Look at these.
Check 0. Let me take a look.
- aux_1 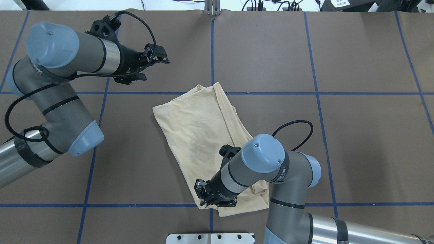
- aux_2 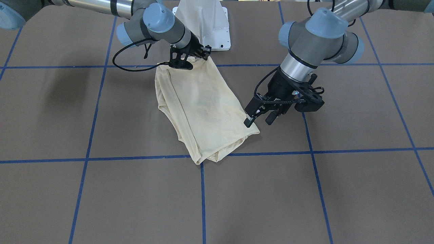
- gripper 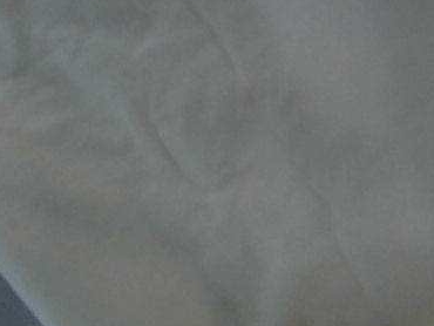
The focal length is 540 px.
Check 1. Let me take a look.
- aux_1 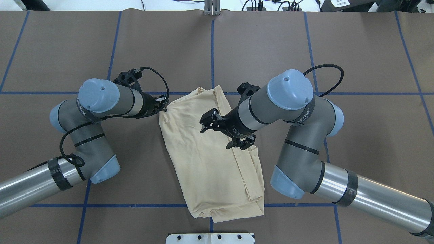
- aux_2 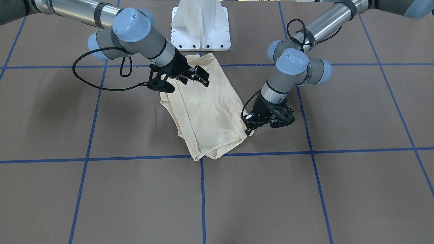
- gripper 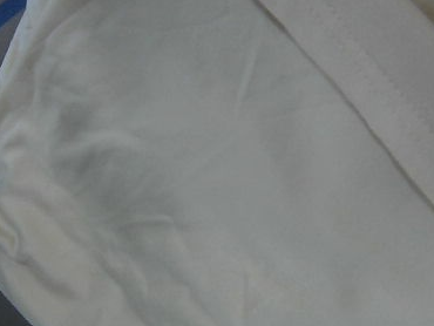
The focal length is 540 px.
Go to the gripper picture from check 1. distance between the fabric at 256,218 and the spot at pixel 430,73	10 cm
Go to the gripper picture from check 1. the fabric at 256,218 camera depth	25 cm
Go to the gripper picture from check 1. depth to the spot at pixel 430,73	21 cm
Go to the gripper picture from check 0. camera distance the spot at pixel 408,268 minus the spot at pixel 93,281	-2 cm
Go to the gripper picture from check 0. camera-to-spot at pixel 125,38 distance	17 cm
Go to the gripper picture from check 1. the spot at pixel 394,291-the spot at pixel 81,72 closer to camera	the spot at pixel 394,291
